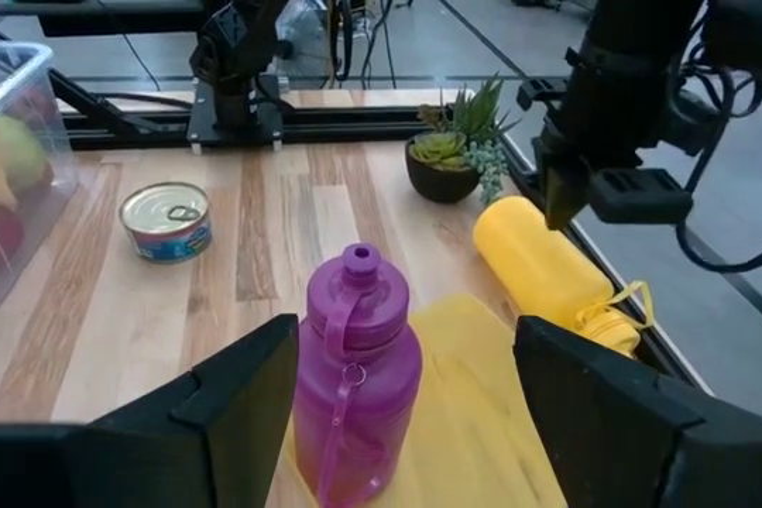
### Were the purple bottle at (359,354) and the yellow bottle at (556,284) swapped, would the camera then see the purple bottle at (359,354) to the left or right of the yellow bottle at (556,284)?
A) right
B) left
A

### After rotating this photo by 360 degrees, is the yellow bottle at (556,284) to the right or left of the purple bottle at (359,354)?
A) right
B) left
A

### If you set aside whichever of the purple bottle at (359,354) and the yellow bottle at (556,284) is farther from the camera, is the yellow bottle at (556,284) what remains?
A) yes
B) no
B

